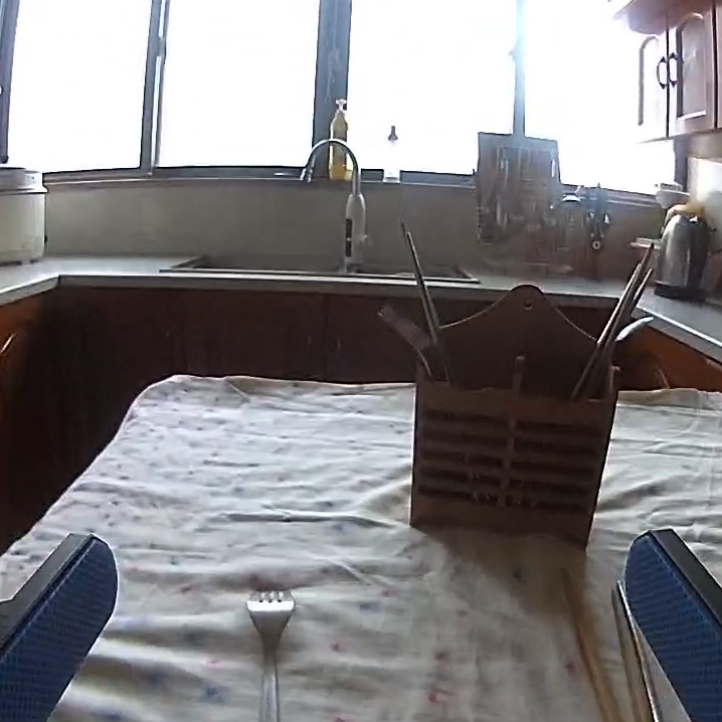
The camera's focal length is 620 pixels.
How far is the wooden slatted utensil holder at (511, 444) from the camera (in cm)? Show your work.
Actual size ≈ 19.1 cm
Opposite edges: (512, 288), (535, 532)
Size in pixels = sqrt((535 - 512)^2 + (532 - 288)^2) = 245 px
Depth = focal length * actual size / size in pixels = 620 * 19.1 / 245 = 48.3 cm
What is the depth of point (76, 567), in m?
0.09
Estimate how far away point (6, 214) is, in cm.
160.0
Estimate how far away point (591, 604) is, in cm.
36.6
